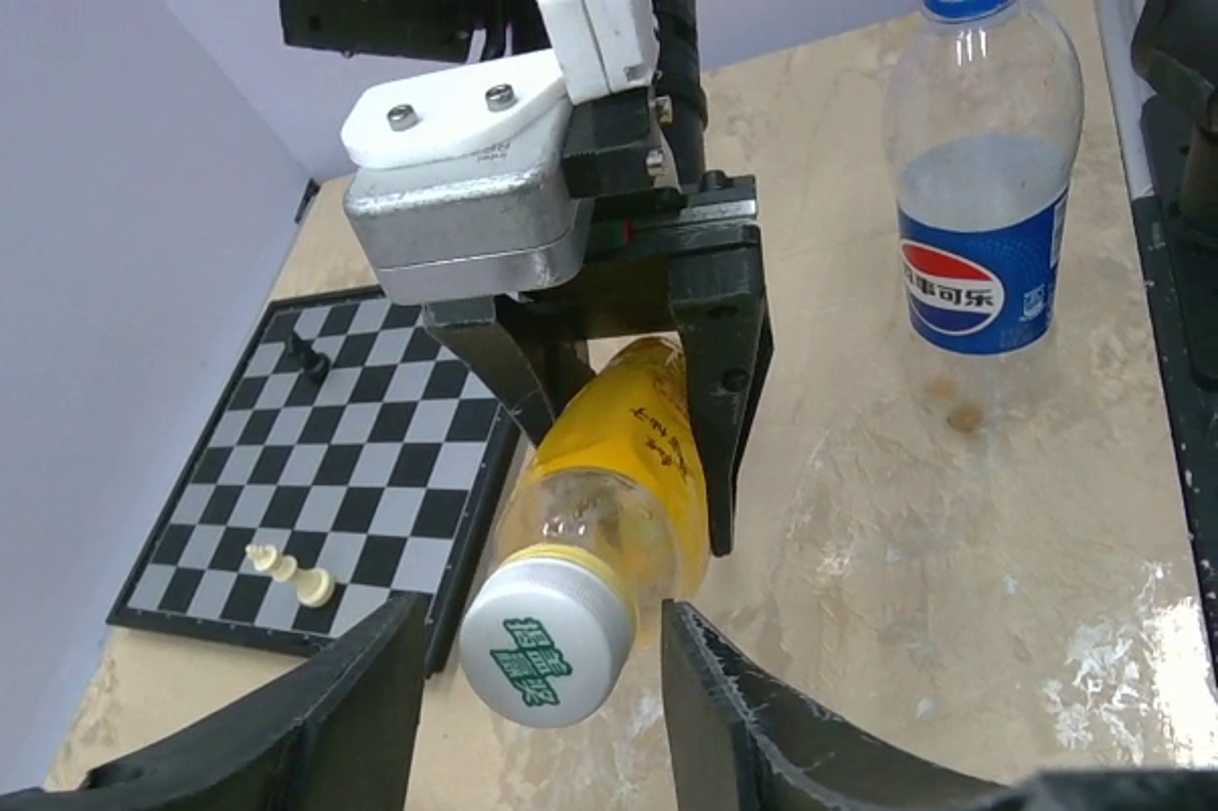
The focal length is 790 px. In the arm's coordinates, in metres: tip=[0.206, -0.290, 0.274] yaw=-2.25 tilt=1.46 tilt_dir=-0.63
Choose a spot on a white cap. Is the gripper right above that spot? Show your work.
White cap: at (545, 636)
Where the gripper would land: (539, 621)
Error right in the picture ≈ 0.002 m
Error up in the picture ≈ -0.004 m
Picture right, in the arm's axes = (cos(yaw), sin(yaw)) = (cos(-2.25), sin(-2.25)) = (-0.628, -0.778)
Picture up, in the arm's axes = (-sin(yaw), cos(yaw)) = (0.778, -0.628)
Move = error right * picture right + error up * picture up = 0.002 * (-0.628, -0.778) + (-0.004) * (0.778, -0.628) = (-0.004, 0.001) m
Target = tip + move = (0.206, -0.290) + (-0.004, 0.001) = (0.202, -0.289) m
Length of the move = sqrt((-0.004)^2 + 0.001^2) = 0.004 m
Lined up (within 0.02 m)? 0.004 < 0.02, so yes
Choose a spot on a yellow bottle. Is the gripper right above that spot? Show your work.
Yellow bottle: at (599, 534)
Where the gripper would land: (539, 621)
Error right in the picture ≈ 0.009 m
Error up in the picture ≈ 0.023 m
Picture right, in the arm's axes = (cos(yaw), sin(yaw)) = (cos(-2.25), sin(-2.25)) = (-0.628, -0.778)
Picture up, in the arm's axes = (-sin(yaw), cos(yaw)) = (0.778, -0.628)
Move = error right * picture right + error up * picture up = 0.009 * (-0.628, -0.778) + 0.023 * (0.778, -0.628) = (0.012, -0.021) m
Target = tip + move = (0.206, -0.290) + (0.012, -0.021) = (0.218, -0.311) m
Length of the move = sqrt(0.012^2 + (-0.021)^2) = 0.024 m
Lined up (within 0.02 m)? 0.024 >= 0.02, so no
